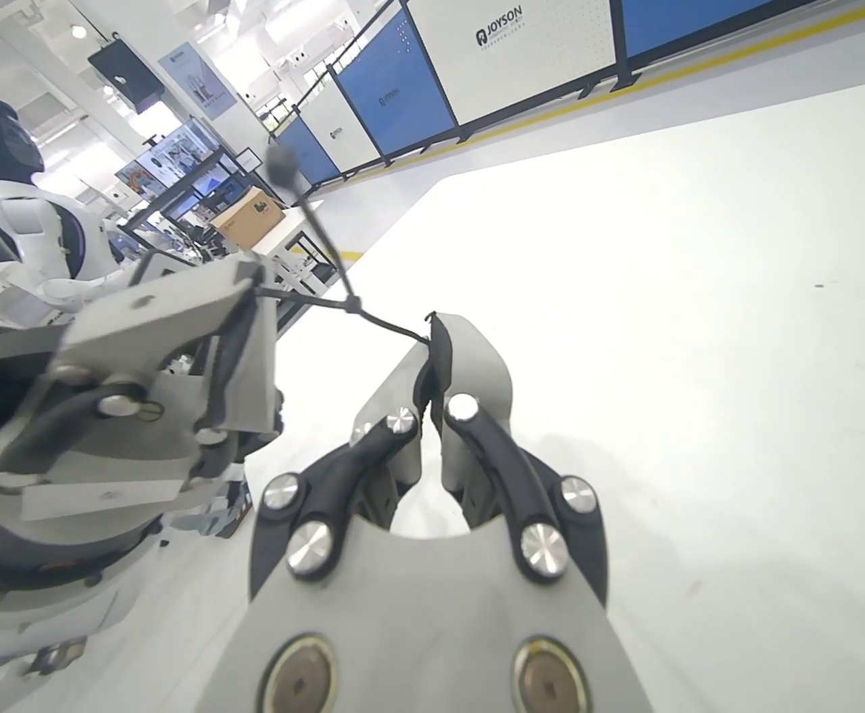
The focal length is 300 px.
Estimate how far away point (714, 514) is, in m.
0.14
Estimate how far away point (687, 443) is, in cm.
16.3
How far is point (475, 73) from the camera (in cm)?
210.8
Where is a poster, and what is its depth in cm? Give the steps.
Location: (184, 65)
Endpoints: (185, 92), (212, 69)
Size in pixels = √((212 - 185)² + (92 - 69)²) = 35 px
Physical size ≈ 33.1 cm
Distance = focal length · physical size / size in pixels = 300 · 33.1 / 35 = 283.7 cm
